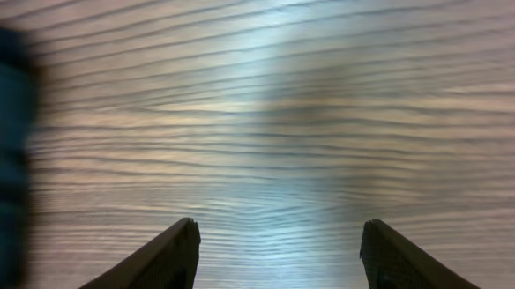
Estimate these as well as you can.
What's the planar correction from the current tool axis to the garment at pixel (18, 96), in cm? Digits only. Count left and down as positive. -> (16.9, -1.4)
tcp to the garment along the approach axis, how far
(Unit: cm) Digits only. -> 10.2
